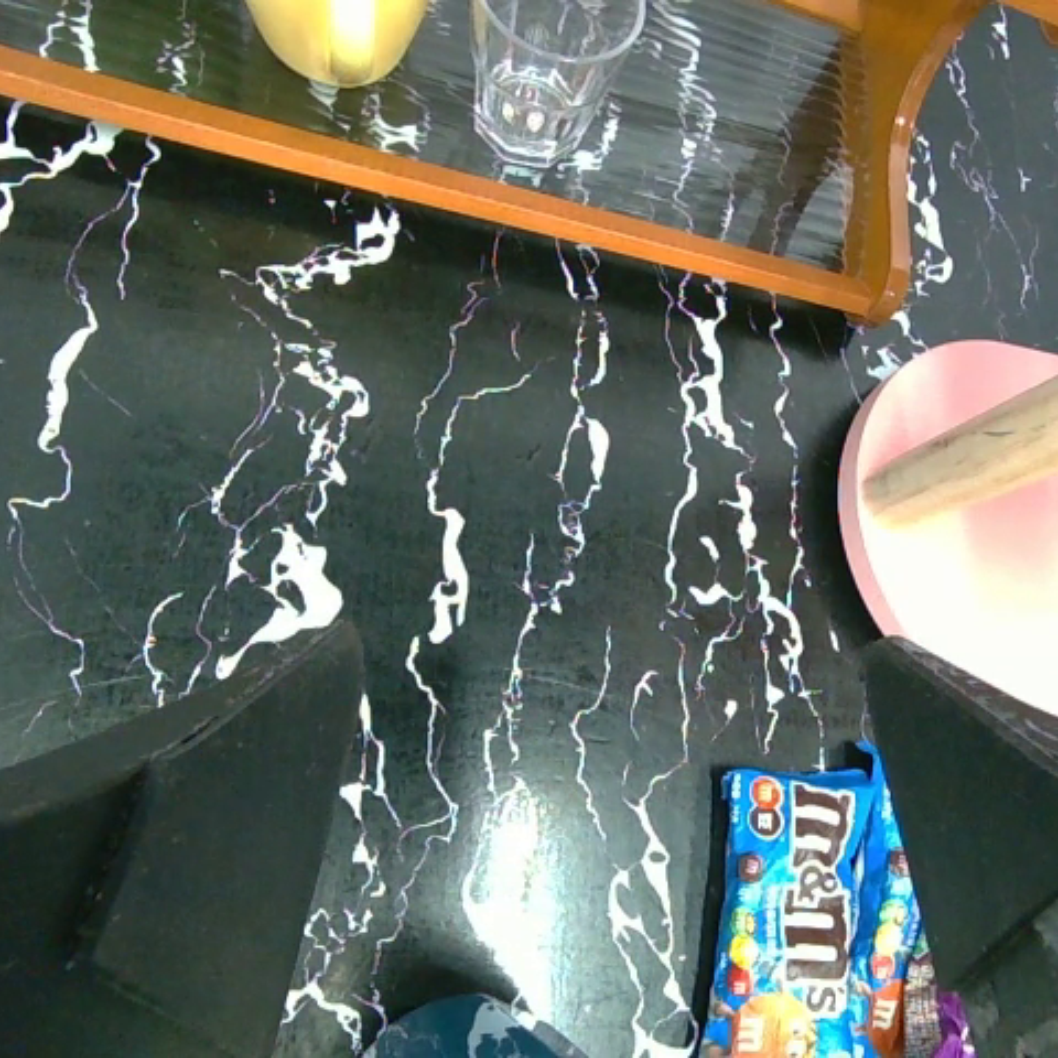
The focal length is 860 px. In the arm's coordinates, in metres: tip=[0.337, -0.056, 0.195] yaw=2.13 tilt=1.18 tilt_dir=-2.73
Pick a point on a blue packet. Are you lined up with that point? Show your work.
Blue packet: pixel (781, 1001)
Where the gripper would land if it went straight down: (457, 722)
Error right in the image ~ 0.118 m
Error up in the image ~ -0.096 m
Image right, in the arm's axes = (cos(yaw), sin(yaw)) = (cos(2.13), sin(2.13)) = (-0.531, 0.848)
Image up, in the arm's axes = (-sin(yaw), cos(yaw)) = (-0.848, -0.531)
Move = error right * image right + error up * image up = 0.118 * (-0.531, 0.848) + (-0.096) * (-0.848, -0.531) = (0.019, 0.151) m
Target = tip + move = (0.337, -0.056) + (0.019, 0.151) = (0.356, 0.095) m
Distance to move = sqrt(0.019**2 + 0.151**2) = 0.152 m
Lined up (within 0.02 m)? 0.152 >= 0.02, so no
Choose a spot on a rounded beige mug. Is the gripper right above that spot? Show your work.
Rounded beige mug: pixel (340, 42)
Where the gripper would land if it went straight down: (457, 722)
Error right in the image ~ -0.066 m
Error up in the image ~ 0.229 m
Image right, in the arm's axes = (cos(yaw), sin(yaw)) = (cos(2.13), sin(2.13)) = (-0.531, 0.848)
Image up, in the arm's axes = (-sin(yaw), cos(yaw)) = (-0.848, -0.531)
Move = error right * image right + error up * image up = -0.066 * (-0.531, 0.848) + 0.229 * (-0.848, -0.531) = (-0.159, -0.178) m
Target = tip + move = (0.337, -0.056) + (-0.159, -0.178) = (0.178, -0.234) m
Distance to move = sqrt((-0.159)**2 + (-0.178)**2) = 0.239 m
Lined up (within 0.02 m)? 0.239 >= 0.02, so no
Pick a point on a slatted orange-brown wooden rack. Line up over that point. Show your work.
Slatted orange-brown wooden rack: pixel (746, 159)
Where the gripper would land if it went straight down: (457, 722)
Error right in the image ~ 0.124 m
Error up in the image ~ 0.277 m
Image right, in the arm's axes = (cos(yaw), sin(yaw)) = (cos(2.13), sin(2.13)) = (-0.531, 0.848)
Image up, in the arm's axes = (-sin(yaw), cos(yaw)) = (-0.848, -0.531)
Move = error right * image right + error up * image up = 0.124 * (-0.531, 0.848) + 0.277 * (-0.848, -0.531) = (-0.301, -0.042) m
Target = tip + move = (0.337, -0.056) + (-0.301, -0.042) = (0.036, -0.098) m
Distance to move = sqrt((-0.301)**2 + (-0.042)**2) = 0.304 m
Lined up before moving (within 0.02 m)? 0.304 >= 0.02, so no
